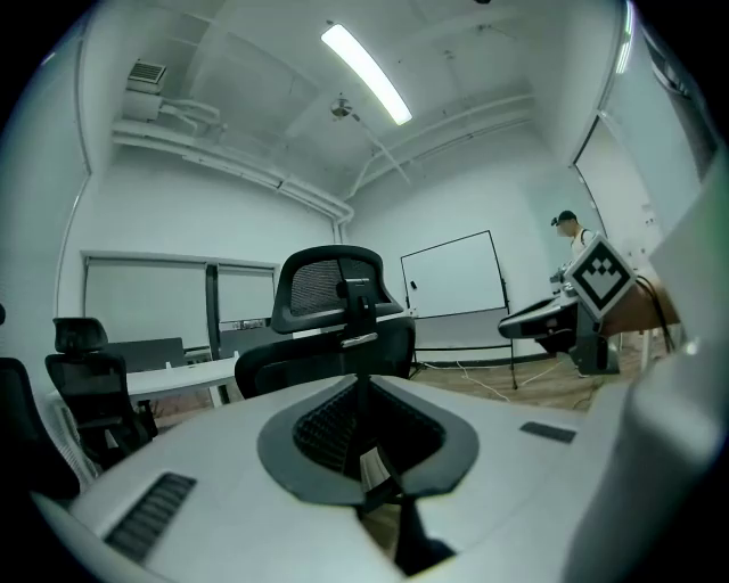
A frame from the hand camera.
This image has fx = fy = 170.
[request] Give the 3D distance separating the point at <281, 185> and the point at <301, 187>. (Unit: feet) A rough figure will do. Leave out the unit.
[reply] 1
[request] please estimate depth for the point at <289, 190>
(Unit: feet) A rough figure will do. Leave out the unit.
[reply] 7
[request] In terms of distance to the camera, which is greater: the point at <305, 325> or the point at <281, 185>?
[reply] point at <281, 185>
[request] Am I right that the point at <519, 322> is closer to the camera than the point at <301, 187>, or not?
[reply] Yes.
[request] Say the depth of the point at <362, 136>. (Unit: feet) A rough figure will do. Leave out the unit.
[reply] 7
